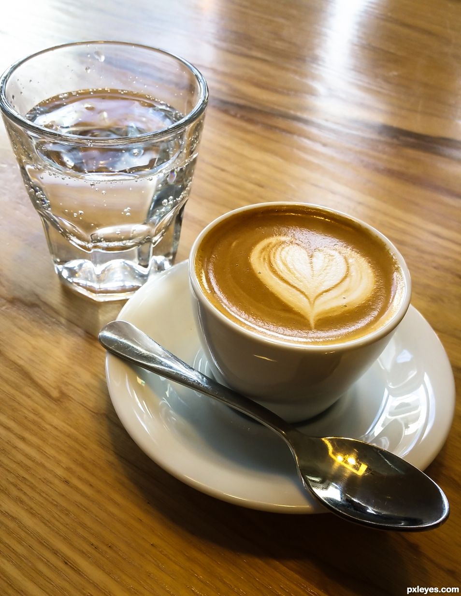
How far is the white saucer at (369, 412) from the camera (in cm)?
32.7
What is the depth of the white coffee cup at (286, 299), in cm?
31.6
